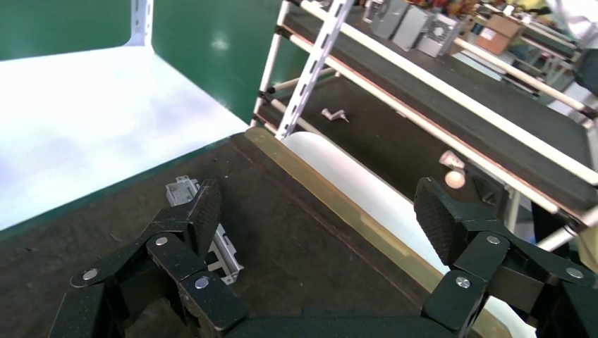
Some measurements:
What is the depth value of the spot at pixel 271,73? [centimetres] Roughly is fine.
132 cm
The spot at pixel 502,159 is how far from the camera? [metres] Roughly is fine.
0.80 m
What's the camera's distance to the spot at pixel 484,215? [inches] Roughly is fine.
5 in
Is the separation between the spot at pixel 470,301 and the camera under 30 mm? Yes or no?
no
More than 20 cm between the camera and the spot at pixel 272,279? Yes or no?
yes
